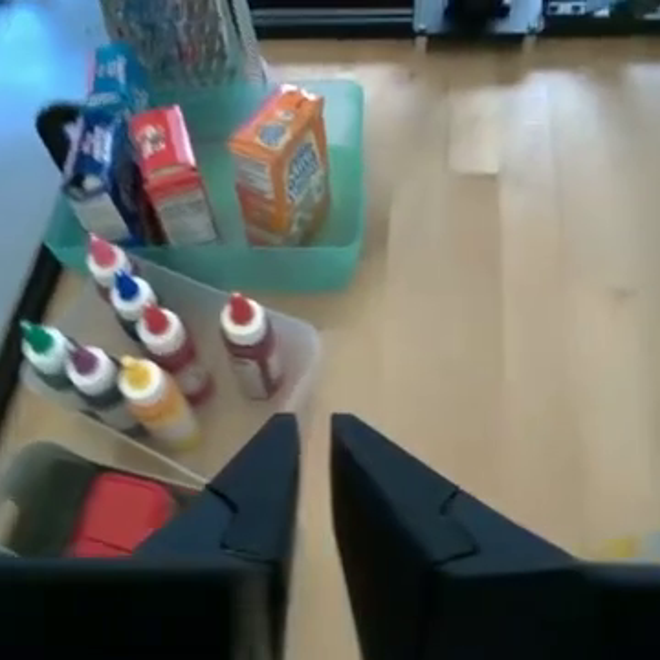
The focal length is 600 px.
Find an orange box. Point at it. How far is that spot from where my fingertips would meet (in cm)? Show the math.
Where the fingertips would meet: pixel (309, 440), depth ≈ 11.0 cm
Orange box: pixel (279, 140), depth ≈ 41.7 cm
Forward = object depth - fingertip depth = 41.7 - 11.0 = 30.7 cm
Right of the fingertips ≈ 0.7 cm
Down from the fingertips ≈ -15.7 cm
Total distance = √(forward² + right² + down²) = √(30.7² + 0.7² + (-15.7)²) = 34.5 cm
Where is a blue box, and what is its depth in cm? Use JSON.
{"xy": [99, 186], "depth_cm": 41.2}
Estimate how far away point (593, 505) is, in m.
0.390
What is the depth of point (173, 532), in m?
0.063
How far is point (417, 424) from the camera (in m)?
0.432
